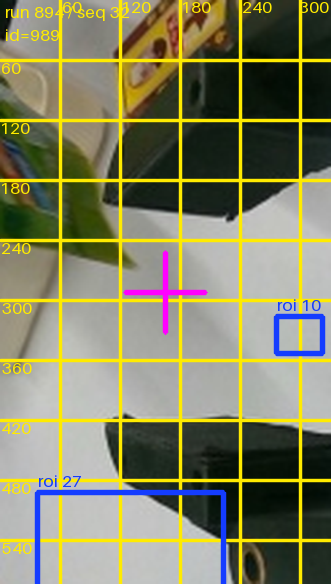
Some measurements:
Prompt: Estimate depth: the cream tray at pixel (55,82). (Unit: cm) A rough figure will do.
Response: 37 centimeters

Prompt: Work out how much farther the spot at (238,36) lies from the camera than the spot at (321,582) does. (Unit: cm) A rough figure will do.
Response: 2 centimeters

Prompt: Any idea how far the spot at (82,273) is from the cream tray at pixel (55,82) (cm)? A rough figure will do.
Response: 12 centimeters

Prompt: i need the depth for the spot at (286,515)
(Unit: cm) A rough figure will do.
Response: 7 centimeters

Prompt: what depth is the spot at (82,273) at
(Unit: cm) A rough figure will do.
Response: 40 centimeters

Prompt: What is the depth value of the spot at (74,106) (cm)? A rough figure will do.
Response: 37 centimeters

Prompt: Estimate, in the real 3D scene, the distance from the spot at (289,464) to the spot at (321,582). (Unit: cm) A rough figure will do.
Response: 2 centimeters

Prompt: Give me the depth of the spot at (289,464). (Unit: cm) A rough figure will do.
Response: 8 centimeters

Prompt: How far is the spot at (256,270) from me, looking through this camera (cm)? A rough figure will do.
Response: 28 centimeters

